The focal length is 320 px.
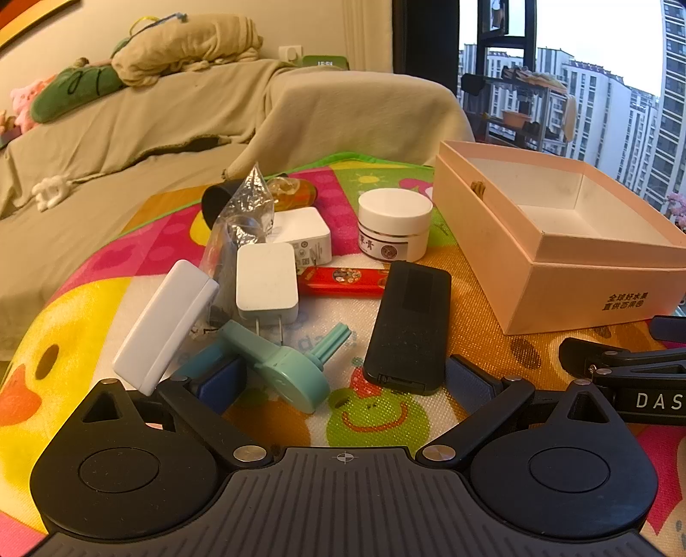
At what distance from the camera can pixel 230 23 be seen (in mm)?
673

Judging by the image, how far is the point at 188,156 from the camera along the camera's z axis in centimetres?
75.3

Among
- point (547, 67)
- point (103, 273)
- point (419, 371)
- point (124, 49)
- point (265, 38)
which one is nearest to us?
point (419, 371)

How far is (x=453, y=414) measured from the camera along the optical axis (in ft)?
0.434

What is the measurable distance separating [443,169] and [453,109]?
0.208m

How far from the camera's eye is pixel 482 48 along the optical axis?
220.5 centimetres

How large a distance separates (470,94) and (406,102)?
94.52 inches

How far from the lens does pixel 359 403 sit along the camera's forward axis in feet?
0.458

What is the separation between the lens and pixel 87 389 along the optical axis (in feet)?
0.427

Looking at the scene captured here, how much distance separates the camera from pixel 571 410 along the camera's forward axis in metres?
0.069

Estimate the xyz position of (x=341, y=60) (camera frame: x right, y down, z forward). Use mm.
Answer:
(-7, -693, 823)

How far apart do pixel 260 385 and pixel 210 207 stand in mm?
168

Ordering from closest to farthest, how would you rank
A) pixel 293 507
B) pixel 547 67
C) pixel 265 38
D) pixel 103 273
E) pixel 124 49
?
pixel 293 507 → pixel 103 273 → pixel 124 49 → pixel 265 38 → pixel 547 67

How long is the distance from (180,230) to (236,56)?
818mm

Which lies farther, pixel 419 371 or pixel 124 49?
pixel 124 49

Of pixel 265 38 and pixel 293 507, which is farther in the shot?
pixel 265 38

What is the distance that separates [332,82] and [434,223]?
9.61 inches

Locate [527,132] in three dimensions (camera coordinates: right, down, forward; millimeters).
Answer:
(1228, -1018, 1722)

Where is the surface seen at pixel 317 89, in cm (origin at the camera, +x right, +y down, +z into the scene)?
(-3.5, -24.9, 35.8)

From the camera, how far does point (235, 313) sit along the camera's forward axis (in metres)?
0.165

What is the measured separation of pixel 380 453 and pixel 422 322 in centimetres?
10.8

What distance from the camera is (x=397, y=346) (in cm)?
15.2
